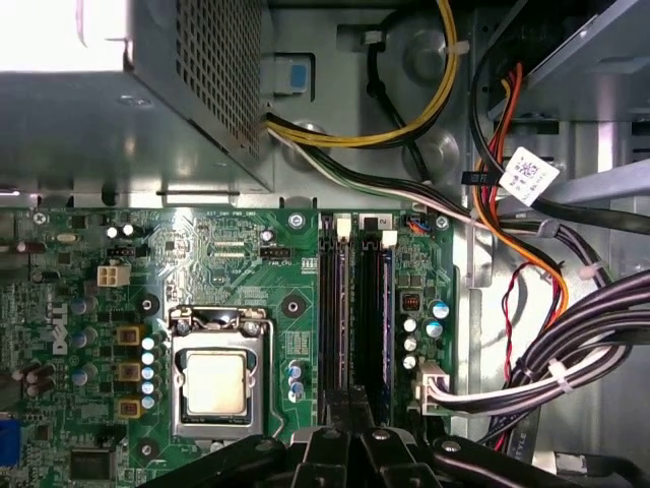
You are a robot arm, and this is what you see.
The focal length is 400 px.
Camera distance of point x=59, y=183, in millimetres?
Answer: 184
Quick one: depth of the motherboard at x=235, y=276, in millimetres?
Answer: 204
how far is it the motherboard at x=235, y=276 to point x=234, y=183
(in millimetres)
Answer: 48
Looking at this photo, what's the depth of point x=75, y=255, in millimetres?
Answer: 206
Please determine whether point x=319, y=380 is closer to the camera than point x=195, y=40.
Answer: nope
